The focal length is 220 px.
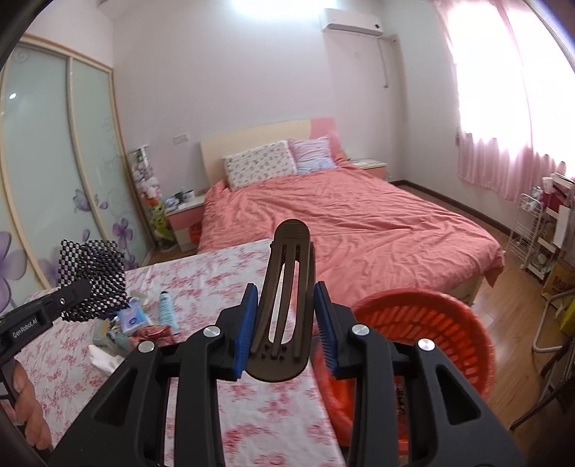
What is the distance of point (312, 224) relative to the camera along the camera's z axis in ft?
3.873

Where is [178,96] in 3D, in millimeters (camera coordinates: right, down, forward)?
(-1116, -1421, 1759)

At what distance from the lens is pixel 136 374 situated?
0.052 meters

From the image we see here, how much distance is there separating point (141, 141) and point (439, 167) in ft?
11.174

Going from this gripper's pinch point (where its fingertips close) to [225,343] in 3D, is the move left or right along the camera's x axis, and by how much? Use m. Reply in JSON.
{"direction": "left", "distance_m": 0.024}

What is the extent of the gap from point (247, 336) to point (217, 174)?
2238 mm

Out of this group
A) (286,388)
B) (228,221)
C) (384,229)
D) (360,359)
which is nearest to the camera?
(360,359)

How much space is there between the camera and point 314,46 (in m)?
1.841

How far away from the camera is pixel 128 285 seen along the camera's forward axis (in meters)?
0.447

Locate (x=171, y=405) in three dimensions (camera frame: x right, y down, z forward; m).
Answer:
(-0.149, 0.223, 0.195)

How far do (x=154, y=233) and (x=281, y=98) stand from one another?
2053mm

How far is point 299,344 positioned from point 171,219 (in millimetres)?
2146

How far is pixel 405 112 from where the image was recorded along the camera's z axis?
2.334 meters

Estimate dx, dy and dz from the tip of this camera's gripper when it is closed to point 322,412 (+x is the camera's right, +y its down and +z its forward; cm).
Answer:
(3.9, 15.9, 5.3)

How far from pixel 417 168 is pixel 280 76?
206.0cm

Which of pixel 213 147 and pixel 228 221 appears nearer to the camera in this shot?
pixel 228 221

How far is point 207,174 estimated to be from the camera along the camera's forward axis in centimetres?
209.3

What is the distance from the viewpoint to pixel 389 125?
245.9 cm

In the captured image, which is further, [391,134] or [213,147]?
[391,134]

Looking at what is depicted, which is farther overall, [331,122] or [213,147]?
[331,122]

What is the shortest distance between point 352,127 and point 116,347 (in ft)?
9.136

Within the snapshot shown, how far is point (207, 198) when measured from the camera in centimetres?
189.2

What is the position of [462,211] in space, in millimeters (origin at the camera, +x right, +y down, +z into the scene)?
(2009, -260, 1936)

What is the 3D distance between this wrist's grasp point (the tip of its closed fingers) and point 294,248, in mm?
28

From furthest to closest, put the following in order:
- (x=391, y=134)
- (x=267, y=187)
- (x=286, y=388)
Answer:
1. (x=391, y=134)
2. (x=267, y=187)
3. (x=286, y=388)

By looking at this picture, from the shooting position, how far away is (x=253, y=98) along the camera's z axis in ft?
6.506

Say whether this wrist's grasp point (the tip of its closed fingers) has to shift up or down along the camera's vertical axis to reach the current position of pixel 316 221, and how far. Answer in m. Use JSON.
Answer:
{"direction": "up", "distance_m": 0.108}
